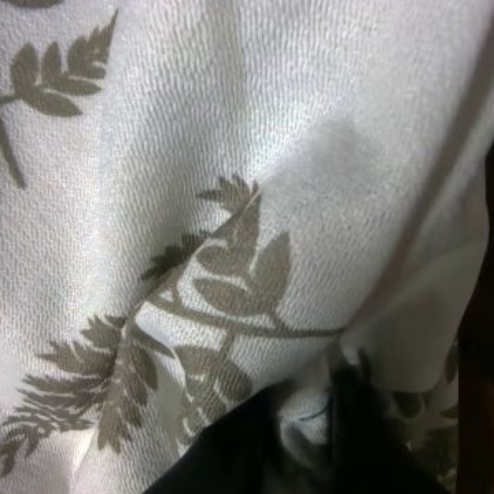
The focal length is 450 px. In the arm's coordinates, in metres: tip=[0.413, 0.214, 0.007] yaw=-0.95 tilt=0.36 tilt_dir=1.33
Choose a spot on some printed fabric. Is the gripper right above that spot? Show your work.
Printed fabric: at (137, 179)
Spot straight below the gripper: (296, 408)
Error right in the image ≈ -0.029 m
Error up in the image ≈ 0.048 m
Image right, in the arm's axes = (cos(yaw), sin(yaw)) = (cos(-0.95), sin(-0.95)) = (0.582, -0.813)
Image up, in the arm's axes = (-sin(yaw), cos(yaw)) = (0.813, 0.582)
Move = error right × image right + error up × image up = -0.029 × (0.582, -0.813) + 0.048 × (0.813, 0.582) = (0.022, 0.052) m
Target = tip + move = (0.413, 0.214) + (0.022, 0.052) = (0.435, 0.266) m
Length of the move = √(0.022² + 0.052²) = 0.056 m
Lined up (within 0.02 m)? 0.056 ≥ 0.02, so no
